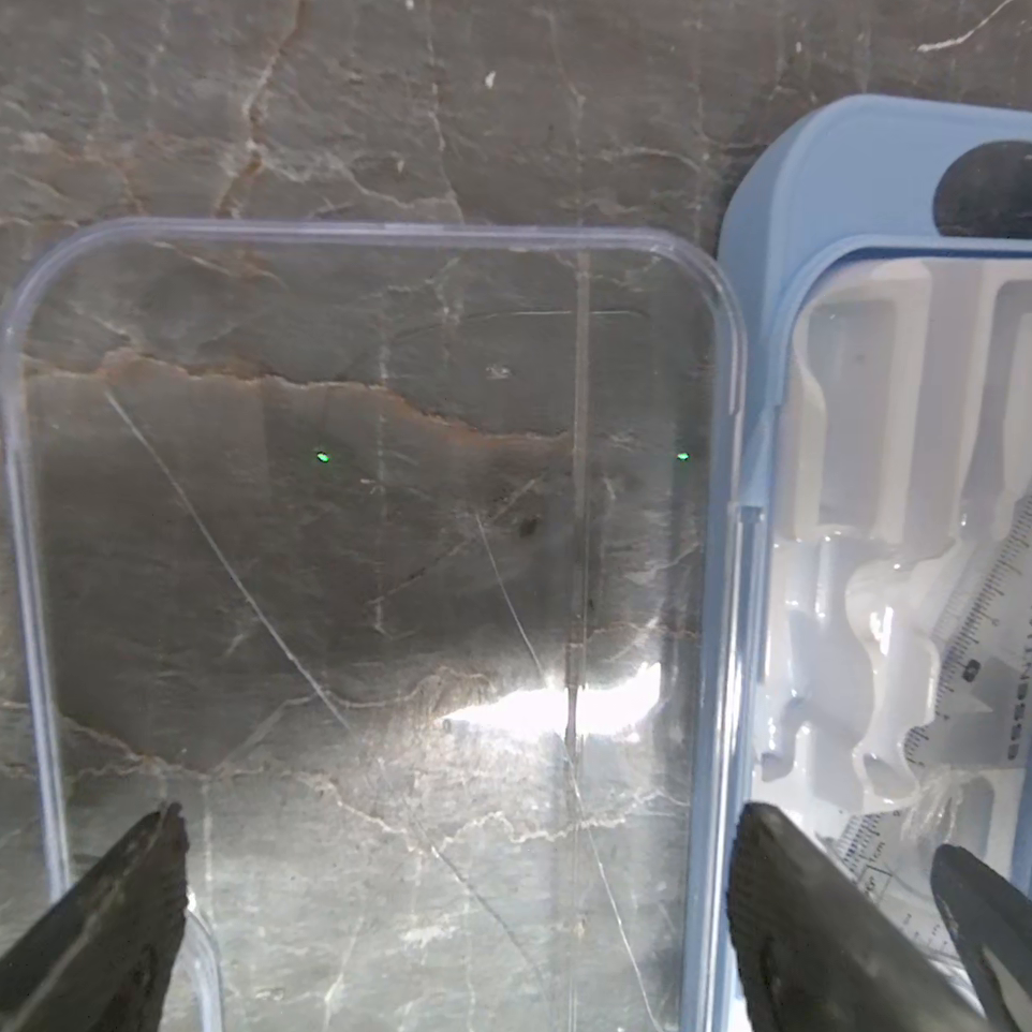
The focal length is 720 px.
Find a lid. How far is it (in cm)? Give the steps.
Pixel: (371, 450)
Edges: (28, 667), (726, 673)
Apparent span = √((726 − 28)² + (673 − 667)²) = 698 px
Actual span ≈ 11.3 cm
Distance = focal length × actual span ÷ apparent span = 720 × 11.3 ÷ 698 = 11.7 cm
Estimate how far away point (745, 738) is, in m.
0.13
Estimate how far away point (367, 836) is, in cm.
11.9
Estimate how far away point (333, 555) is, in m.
0.11
